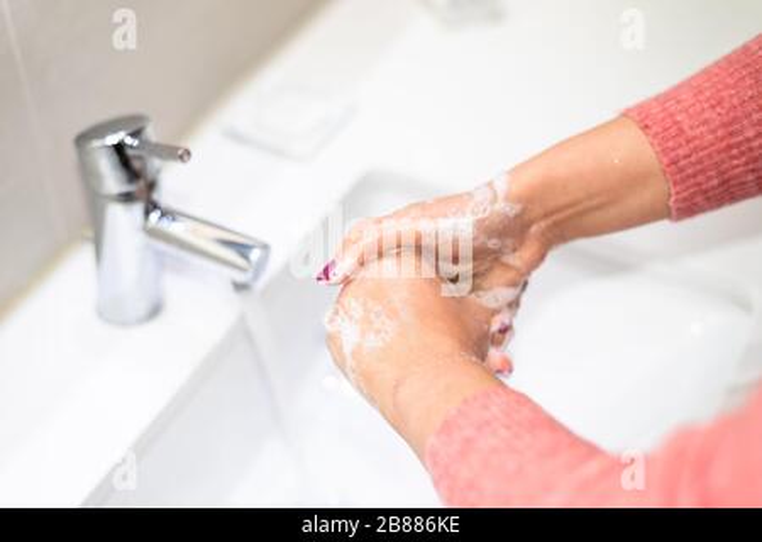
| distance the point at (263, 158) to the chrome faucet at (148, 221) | 16.1 centimetres |
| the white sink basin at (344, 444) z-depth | 91.5 centimetres |
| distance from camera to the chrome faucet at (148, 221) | 80.3 centimetres |
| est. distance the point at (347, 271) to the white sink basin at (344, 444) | 19.2 centimetres |
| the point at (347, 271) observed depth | 76.0 centimetres |
